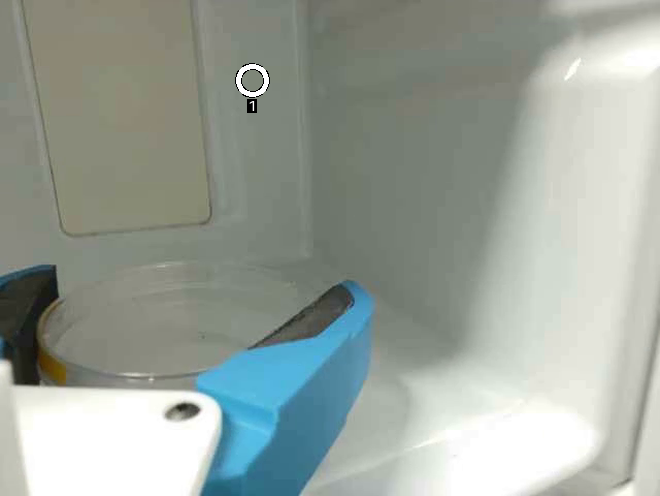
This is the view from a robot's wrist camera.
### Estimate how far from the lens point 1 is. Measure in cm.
32.0

